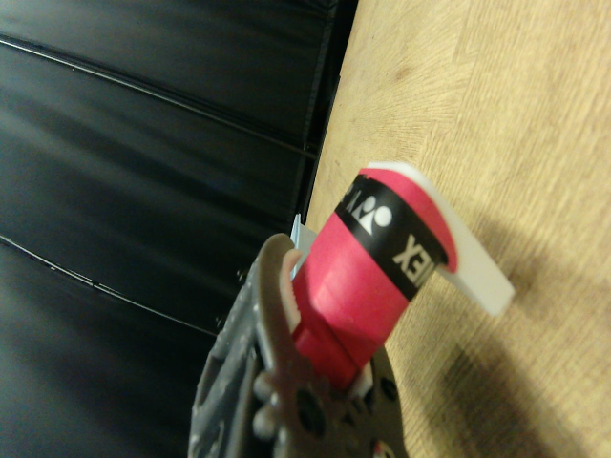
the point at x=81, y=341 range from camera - 62.4 cm
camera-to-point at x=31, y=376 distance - 59.9 cm
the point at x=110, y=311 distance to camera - 64.5 cm
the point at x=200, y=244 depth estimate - 67.1 cm
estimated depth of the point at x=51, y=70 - 65.2 cm
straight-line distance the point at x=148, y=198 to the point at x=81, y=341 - 34.3 cm
